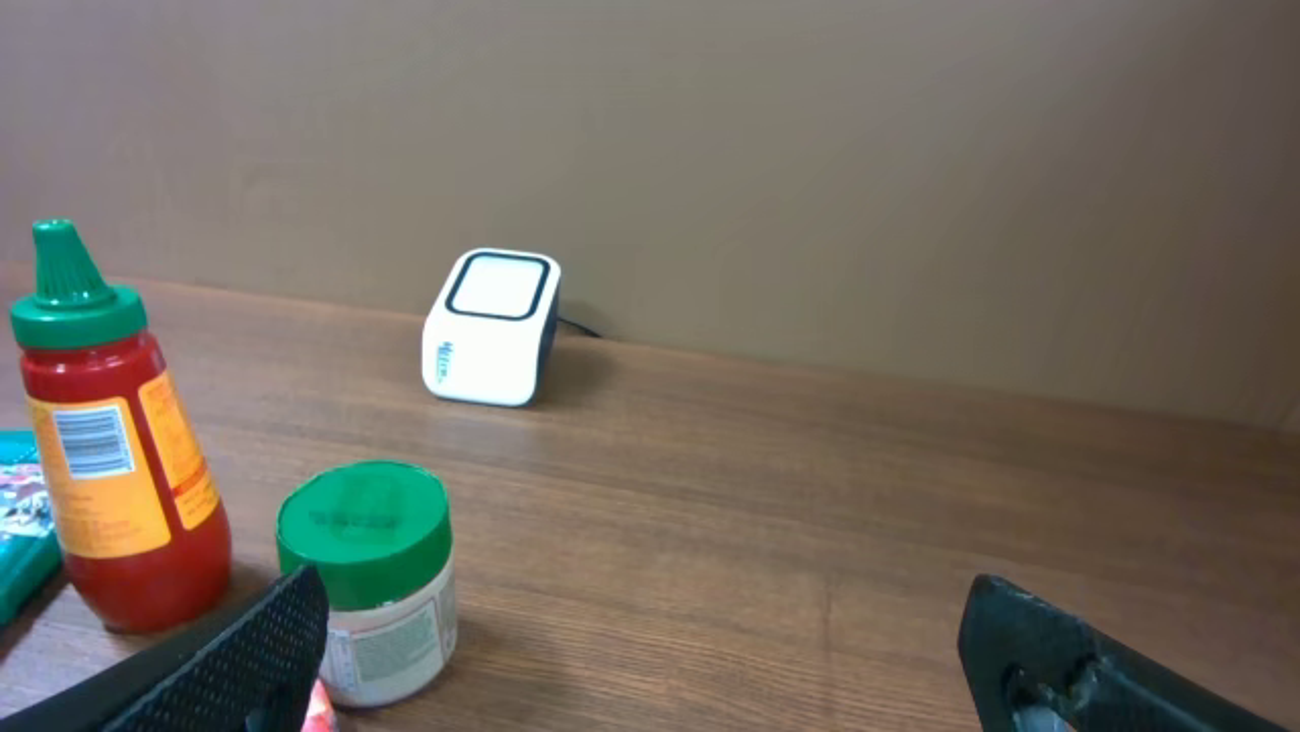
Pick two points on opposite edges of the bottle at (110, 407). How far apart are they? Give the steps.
Actual size ~ 18.0 cm
Opposite edges: (61, 220), (168, 627)
Size in pixels = sqrt((168 - 61)**2 + (627 - 220)**2) = 421 px
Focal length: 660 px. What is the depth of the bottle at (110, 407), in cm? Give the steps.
Distance from the camera = focal length * actual size / size in pixels = 660 * 18.0 / 421 = 28.2 cm
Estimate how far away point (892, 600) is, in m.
0.359
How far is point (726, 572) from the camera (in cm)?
36.7
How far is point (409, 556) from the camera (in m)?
0.247
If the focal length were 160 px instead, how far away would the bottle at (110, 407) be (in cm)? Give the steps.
Distance from the camera = focal length * actual size / size in pixels = 160 * 18.0 / 421 = 6.8 cm
